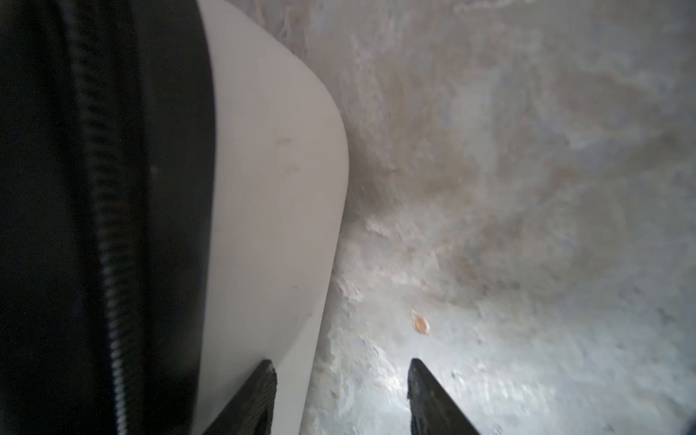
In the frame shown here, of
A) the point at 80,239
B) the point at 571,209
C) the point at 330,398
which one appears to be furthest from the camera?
the point at 330,398

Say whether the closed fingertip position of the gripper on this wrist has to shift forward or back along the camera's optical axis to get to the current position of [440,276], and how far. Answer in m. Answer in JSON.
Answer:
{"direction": "forward", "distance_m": 0.022}

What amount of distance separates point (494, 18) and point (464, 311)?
11.0 centimetres

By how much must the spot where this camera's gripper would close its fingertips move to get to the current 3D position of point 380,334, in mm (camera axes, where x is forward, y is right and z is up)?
(47, 27, -5)

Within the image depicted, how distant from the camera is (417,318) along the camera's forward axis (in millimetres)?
127

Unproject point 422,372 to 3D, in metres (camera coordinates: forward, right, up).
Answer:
(0.081, 0.029, -0.043)

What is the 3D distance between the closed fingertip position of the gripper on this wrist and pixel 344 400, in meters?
0.09

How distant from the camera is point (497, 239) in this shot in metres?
0.10

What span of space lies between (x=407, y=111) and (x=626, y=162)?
7.5 centimetres

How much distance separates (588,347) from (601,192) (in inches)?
2.10

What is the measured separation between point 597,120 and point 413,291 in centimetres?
9.0

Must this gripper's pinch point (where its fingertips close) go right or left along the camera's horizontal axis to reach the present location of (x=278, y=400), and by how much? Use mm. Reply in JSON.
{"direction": "left", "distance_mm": 24}

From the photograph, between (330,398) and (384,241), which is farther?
(330,398)

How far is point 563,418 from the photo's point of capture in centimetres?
9.8

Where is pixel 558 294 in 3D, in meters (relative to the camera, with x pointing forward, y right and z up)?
(0.093, 0.085, -0.022)

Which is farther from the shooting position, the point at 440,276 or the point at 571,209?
the point at 440,276

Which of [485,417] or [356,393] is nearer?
[485,417]

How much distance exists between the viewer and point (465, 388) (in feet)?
0.39

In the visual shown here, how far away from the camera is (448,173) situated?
0.11m

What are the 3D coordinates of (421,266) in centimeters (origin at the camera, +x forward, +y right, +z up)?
(12.1, 4.2, -1.6)

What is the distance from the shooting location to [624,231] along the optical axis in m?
0.08

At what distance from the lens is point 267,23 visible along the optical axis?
148 mm

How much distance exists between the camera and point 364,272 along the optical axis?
14.0cm

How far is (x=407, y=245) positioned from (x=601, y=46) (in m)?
0.09

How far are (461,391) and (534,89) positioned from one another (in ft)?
0.41

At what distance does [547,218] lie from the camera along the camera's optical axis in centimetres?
9.1

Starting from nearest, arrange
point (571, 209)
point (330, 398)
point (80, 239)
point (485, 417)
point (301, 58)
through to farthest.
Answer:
1. point (80, 239)
2. point (571, 209)
3. point (485, 417)
4. point (301, 58)
5. point (330, 398)
